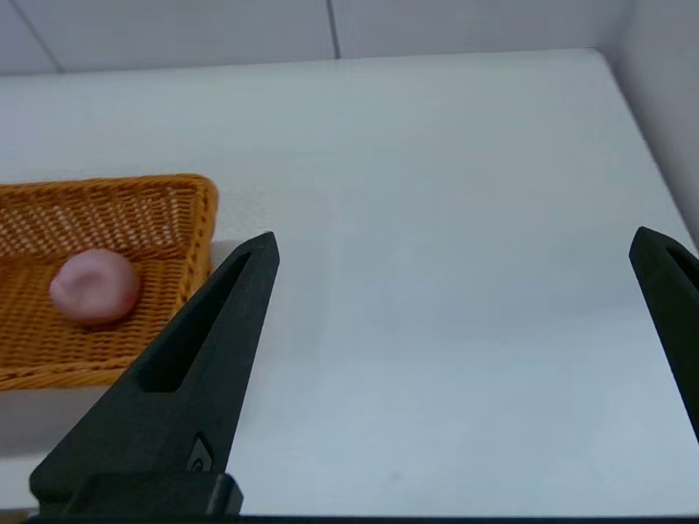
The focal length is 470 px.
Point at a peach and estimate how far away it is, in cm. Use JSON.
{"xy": [94, 287], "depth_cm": 41.9}
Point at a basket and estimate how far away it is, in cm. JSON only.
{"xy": [30, 212], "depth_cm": 44.4}
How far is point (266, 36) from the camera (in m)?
0.67
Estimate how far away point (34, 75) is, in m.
0.72
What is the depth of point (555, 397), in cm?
39.1
